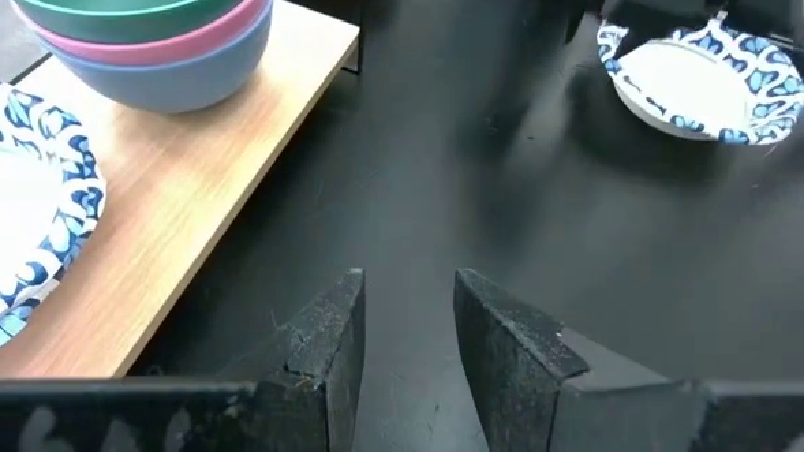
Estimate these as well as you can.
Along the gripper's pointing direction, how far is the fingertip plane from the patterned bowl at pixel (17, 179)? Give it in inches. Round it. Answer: Approx. 6 inches.
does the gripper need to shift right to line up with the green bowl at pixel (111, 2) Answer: no
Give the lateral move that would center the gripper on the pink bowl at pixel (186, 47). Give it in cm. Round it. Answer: It comes to 11 centimetres to the left.
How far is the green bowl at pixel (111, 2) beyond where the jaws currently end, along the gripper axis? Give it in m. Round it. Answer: Roughly 0.22 metres.
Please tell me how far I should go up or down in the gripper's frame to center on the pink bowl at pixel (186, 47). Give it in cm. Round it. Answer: Move the gripper 6 centimetres up.
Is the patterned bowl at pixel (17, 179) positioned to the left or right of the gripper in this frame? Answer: From what I can see, left.
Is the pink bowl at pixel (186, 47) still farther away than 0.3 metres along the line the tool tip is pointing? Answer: no
